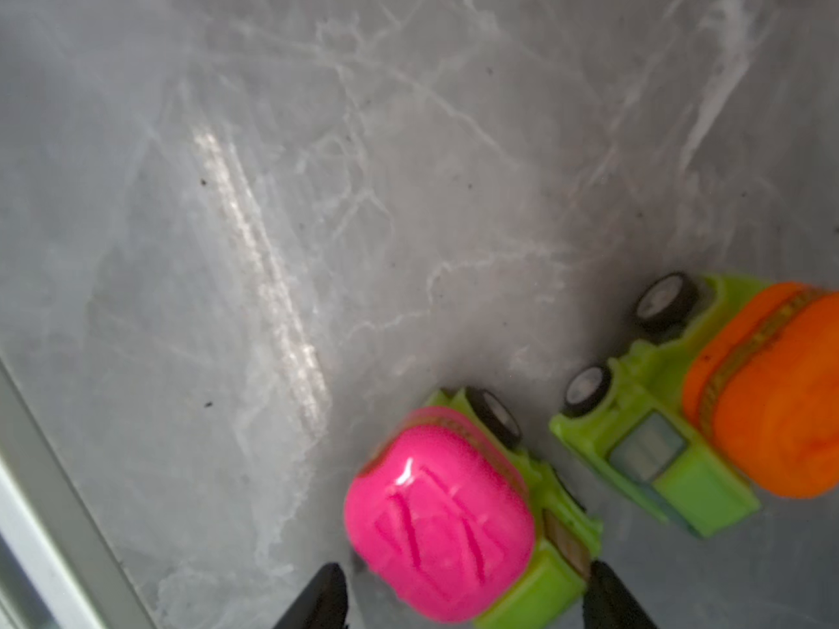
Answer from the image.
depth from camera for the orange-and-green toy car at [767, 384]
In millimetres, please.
62 mm

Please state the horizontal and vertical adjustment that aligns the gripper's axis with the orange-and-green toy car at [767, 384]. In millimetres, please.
44 mm to the right, 54 mm up

